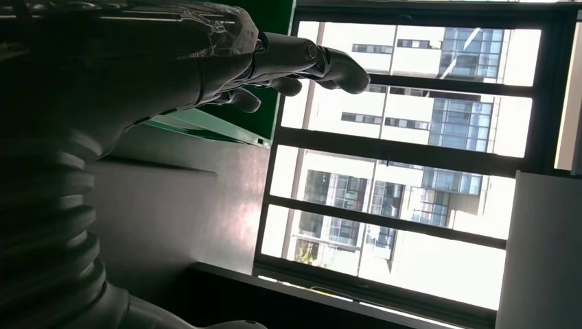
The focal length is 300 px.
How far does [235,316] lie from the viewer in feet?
1.41
